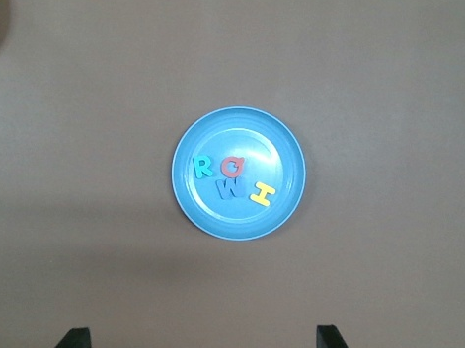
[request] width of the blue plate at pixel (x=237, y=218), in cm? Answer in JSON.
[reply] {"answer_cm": 19.9}
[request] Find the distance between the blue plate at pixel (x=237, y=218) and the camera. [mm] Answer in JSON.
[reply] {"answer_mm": 584}
